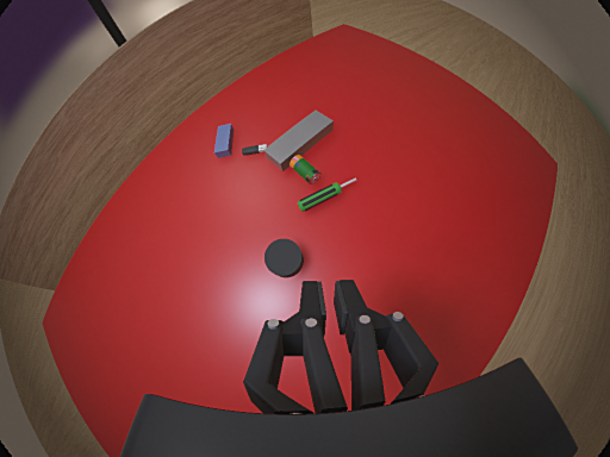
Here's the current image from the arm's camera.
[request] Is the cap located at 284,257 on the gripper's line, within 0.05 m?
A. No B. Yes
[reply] A. No
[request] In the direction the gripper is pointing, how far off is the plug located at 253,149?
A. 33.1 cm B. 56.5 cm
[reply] A. 33.1 cm
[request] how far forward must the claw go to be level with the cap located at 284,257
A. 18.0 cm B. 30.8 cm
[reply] A. 18.0 cm
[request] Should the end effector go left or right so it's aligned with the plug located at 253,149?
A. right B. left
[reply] B. left
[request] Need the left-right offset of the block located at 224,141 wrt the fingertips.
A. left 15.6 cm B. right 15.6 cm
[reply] A. left 15.6 cm
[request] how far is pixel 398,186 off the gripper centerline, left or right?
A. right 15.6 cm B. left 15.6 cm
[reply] A. right 15.6 cm
